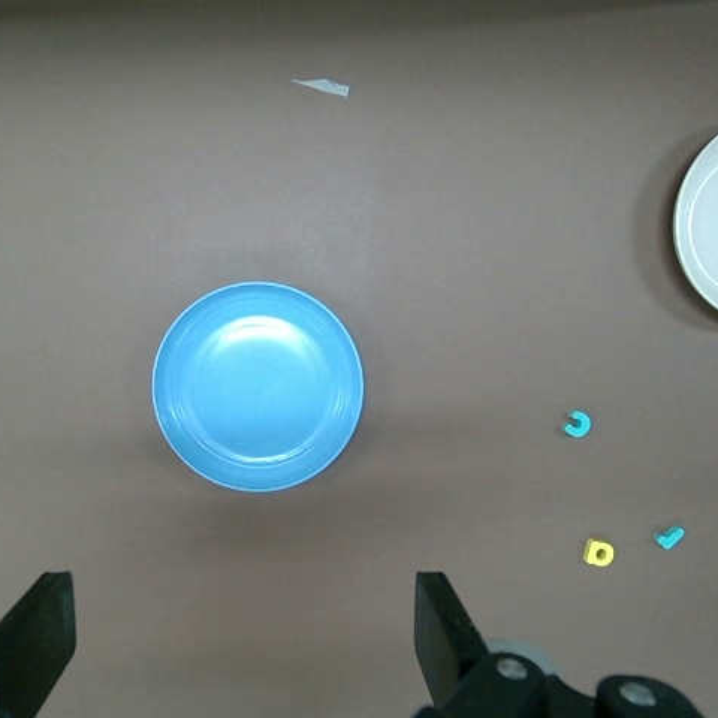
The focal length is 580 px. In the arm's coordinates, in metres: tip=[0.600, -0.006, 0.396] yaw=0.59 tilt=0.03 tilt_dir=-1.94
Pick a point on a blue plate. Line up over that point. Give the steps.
Blue plate: pixel (256, 385)
Where the gripper would land: (282, 386)
Gap right in the picture ≈ -0.025 m
Gap up in the picture ≈ 0.002 m
Picture right, in the arm's axes = (cos(yaw), sin(yaw)) = (cos(0.59), sin(0.59)) = (0.831, 0.556)
Picture up, in the arm's axes = (-sin(yaw), cos(yaw)) = (-0.556, 0.831)
Move = gap right · picture right + gap up · picture up = -0.025 · (0.831, 0.556) + 0.002 · (-0.556, 0.831) = (-0.022, -0.012) m
Target = tip + move = (0.600, -0.006) + (-0.022, -0.012) = (0.578, -0.018) m
Distance to move = √((-0.022)² + (-0.012)²) = 0.025 m
Already lined up (within 0.02 m)? 0.025 ≥ 0.02, so no
